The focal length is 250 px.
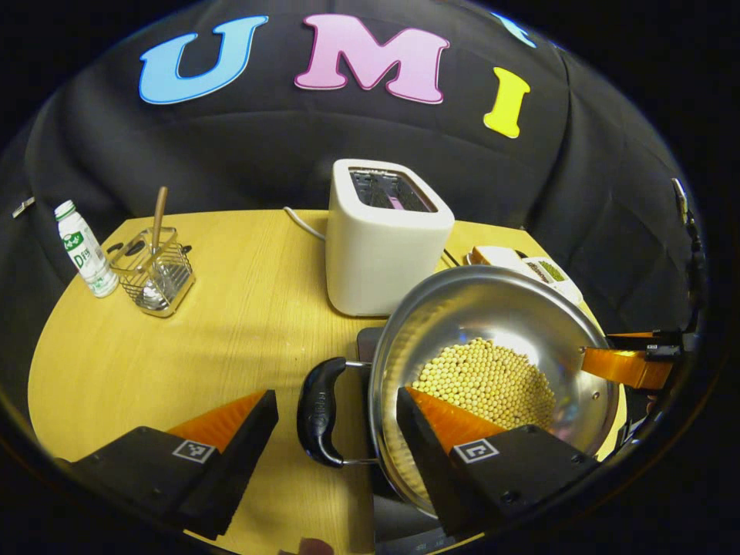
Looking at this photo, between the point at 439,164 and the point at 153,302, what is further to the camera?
the point at 439,164

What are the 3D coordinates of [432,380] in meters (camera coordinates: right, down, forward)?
(0.066, 0.116, 0.224)

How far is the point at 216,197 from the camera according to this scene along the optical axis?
0.531 metres

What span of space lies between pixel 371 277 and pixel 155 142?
655 millimetres

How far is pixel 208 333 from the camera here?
0.859 ft

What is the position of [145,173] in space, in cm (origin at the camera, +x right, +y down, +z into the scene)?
(-57.2, -32.4, 38.5)

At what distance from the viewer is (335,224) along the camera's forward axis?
26.0cm

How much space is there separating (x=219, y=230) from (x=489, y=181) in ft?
2.557

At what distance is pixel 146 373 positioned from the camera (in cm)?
18.9

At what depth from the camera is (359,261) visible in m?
0.253

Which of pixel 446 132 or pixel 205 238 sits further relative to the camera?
pixel 446 132

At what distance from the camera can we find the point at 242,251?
39.6cm

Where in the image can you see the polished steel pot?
[499,308]

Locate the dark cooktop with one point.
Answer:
[364,344]

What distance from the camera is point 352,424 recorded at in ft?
0.703

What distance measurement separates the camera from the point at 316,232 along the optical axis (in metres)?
0.461

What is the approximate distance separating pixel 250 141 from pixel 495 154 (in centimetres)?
69.0

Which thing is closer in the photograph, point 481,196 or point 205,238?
point 205,238

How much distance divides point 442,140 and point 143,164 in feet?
2.627
